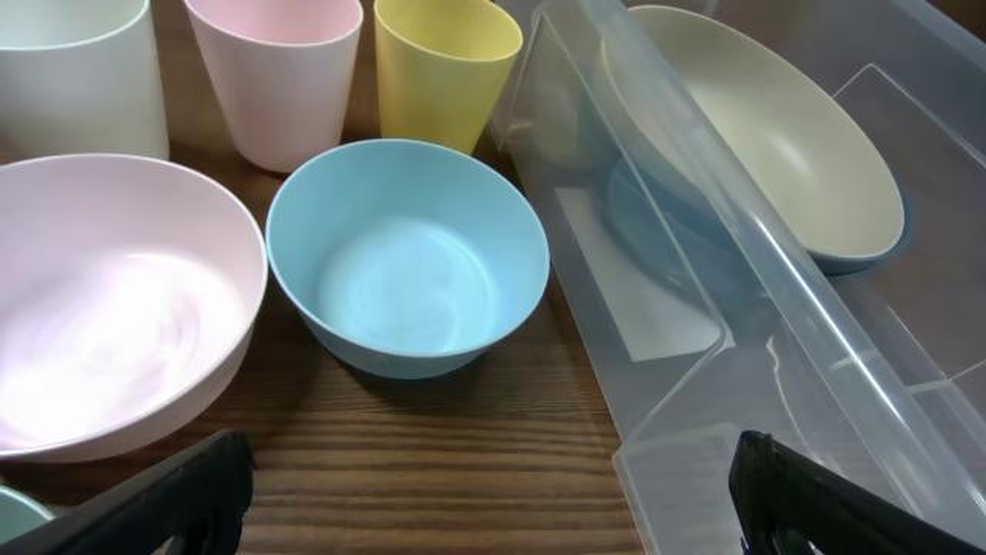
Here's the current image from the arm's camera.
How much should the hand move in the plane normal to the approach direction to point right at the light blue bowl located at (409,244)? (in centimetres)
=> You'd move 4.5 cm left and 2.9 cm down.
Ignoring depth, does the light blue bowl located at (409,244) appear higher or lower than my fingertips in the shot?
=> The light blue bowl located at (409,244) is higher in the shot.
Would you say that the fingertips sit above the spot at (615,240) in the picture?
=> No.
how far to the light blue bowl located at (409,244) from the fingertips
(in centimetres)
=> It measures 18.4 cm.
